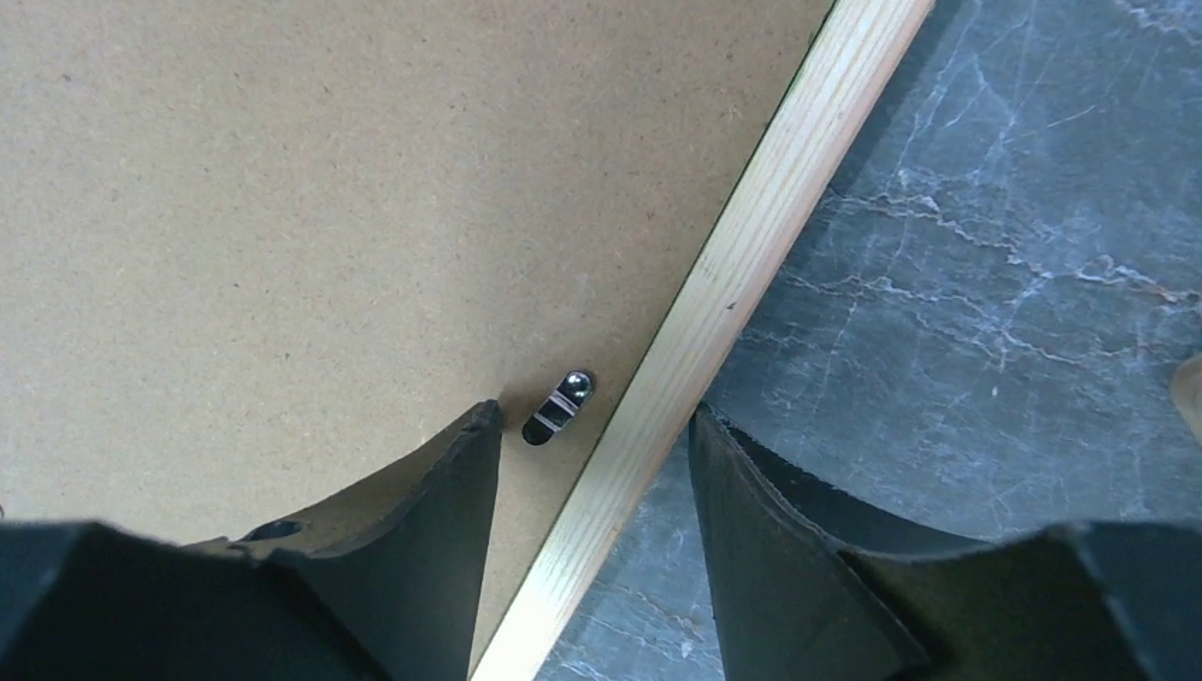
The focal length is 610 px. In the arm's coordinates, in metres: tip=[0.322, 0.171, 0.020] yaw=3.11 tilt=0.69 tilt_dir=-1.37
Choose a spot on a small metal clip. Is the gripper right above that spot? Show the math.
Small metal clip: at (573, 390)
Where the gripper would land: (596, 408)
Error right in the image ≈ -0.005 m
Error up in the image ≈ 0.005 m
Image right, in the arm's axes = (cos(yaw), sin(yaw)) = (cos(3.11), sin(3.11)) = (-1.000, 0.032)
Image up, in the arm's axes = (-sin(yaw), cos(yaw)) = (-0.032, -1.000)
Move = error right × image right + error up × image up = -0.005 × (-1.000, 0.032) + 0.005 × (-0.032, -1.000) = (0.005, -0.005) m
New position = tip + move = (0.322, 0.171) + (0.005, -0.005) = (0.327, 0.166) m
Distance to move = √(0.005² + (-0.005)²) = 0.007 m
Lined up (within 0.02 m)? 0.007 < 0.02, so yes
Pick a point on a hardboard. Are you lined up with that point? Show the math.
Hardboard: at (360, 205)
Where the gripper would land: (596, 408)
Error right in the image ≈ -0.058 m
Error up in the image ≈ 0.050 m
Image right, in the arm's axes = (cos(yaw), sin(yaw)) = (cos(3.11), sin(3.11)) = (-1.000, 0.032)
Image up, in the arm's axes = (-sin(yaw), cos(yaw)) = (-0.032, -1.000)
Move = error right × image right + error up × image up = -0.058 × (-1.000, 0.032) + 0.050 × (-0.032, -1.000) = (0.056, -0.052) m
New position = tip + move = (0.322, 0.171) + (0.056, -0.052) = (0.378, 0.119) m
Distance to move = √(0.056² + (-0.052)²) = 0.076 m
Lined up (within 0.02 m)? 0.076 ≥ 0.02, so no
